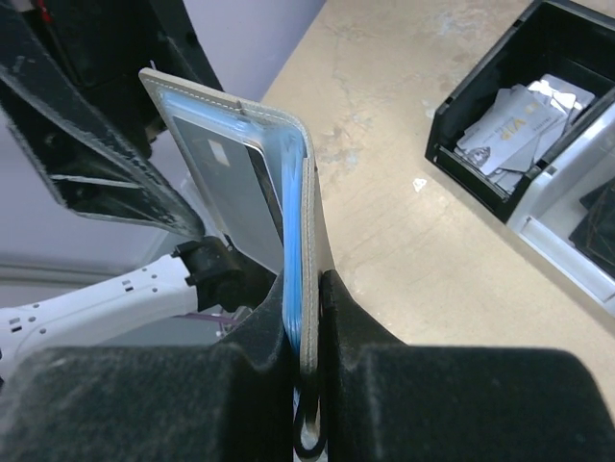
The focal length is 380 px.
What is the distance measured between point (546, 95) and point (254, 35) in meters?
0.445

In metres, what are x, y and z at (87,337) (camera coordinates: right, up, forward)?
(-0.237, -0.106, 0.391)

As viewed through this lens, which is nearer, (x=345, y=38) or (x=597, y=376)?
(x=597, y=376)

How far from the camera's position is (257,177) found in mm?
145

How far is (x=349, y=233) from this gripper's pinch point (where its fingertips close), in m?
0.370

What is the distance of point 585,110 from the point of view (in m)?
0.368

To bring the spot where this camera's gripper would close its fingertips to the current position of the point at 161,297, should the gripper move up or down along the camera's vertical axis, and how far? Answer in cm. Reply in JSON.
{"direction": "down", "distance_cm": 5.3}

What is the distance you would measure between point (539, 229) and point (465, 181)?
0.090m

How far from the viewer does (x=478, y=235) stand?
0.419 metres

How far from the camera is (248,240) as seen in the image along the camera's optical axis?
0.640 feet

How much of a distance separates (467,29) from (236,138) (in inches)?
17.88

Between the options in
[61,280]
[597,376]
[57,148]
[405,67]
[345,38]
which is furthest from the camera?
[61,280]

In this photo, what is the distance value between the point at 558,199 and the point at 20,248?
2.549 feet

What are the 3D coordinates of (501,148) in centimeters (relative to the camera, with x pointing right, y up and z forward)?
(19.9, 9.3, 39.9)

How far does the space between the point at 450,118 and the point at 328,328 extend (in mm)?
367

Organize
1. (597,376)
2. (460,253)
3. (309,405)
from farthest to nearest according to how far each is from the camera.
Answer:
(460,253), (597,376), (309,405)

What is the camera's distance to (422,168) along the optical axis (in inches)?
18.50

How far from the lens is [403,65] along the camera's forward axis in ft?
1.667

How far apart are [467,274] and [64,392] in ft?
1.422

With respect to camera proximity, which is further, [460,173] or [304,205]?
[460,173]

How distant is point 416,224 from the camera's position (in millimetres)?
462

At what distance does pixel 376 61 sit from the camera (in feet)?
1.754

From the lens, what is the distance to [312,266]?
9.4 centimetres

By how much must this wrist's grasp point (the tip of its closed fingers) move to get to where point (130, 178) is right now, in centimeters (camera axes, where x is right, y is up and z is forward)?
(-8.4, 4.3, 2.5)

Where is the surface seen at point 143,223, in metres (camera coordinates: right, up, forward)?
(-0.087, 0.006, 0.192)

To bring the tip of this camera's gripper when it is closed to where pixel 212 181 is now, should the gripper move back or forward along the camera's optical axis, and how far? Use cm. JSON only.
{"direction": "forward", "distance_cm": 2.1}

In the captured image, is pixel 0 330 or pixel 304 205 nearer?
pixel 304 205
